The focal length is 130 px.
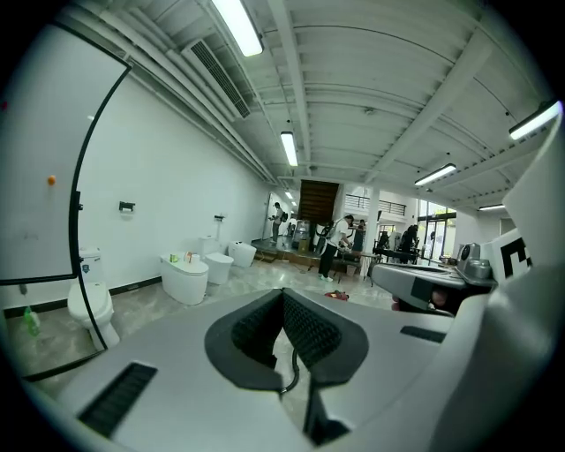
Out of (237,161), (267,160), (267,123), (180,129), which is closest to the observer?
(180,129)

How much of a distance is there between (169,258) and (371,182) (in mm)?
4933

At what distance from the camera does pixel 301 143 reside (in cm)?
263.4

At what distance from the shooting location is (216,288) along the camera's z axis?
1.865 metres

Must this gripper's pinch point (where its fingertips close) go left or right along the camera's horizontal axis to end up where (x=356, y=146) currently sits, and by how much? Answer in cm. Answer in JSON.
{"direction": "right", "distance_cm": 151.2}

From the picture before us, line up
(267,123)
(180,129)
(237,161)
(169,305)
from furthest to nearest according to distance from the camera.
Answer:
1. (237,161)
2. (267,123)
3. (180,129)
4. (169,305)

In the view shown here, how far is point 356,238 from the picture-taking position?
401.8 centimetres

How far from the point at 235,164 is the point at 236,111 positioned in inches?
59.01

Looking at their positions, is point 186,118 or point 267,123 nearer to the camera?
point 186,118

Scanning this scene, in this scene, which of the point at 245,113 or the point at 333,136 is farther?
the point at 333,136

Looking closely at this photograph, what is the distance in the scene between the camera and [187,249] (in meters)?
2.039

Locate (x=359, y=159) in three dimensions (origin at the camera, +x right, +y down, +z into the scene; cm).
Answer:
(185.7, -155.7, 276.2)

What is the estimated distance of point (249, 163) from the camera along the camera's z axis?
328.4cm

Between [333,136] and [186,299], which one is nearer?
[186,299]

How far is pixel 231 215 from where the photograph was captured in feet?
10.565

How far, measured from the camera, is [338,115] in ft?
5.418

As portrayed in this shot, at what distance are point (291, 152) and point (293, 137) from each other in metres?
0.457

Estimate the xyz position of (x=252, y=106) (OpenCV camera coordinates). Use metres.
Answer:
(-0.475, -1.903, 1.715)

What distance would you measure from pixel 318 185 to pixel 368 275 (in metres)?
3.425

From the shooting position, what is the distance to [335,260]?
3.734m

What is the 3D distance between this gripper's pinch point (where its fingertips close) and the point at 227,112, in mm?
2389

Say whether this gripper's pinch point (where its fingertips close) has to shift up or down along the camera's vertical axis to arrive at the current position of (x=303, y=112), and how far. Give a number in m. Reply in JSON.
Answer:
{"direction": "up", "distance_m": 1.640}

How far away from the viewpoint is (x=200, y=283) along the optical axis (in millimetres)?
1373

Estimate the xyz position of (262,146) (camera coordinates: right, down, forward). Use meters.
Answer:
(-0.482, -1.908, 2.974)

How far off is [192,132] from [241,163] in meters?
1.593

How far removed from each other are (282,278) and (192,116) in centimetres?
342.7

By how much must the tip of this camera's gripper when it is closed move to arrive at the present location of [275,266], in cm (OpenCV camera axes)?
(-18.4, 109.4, 341.3)
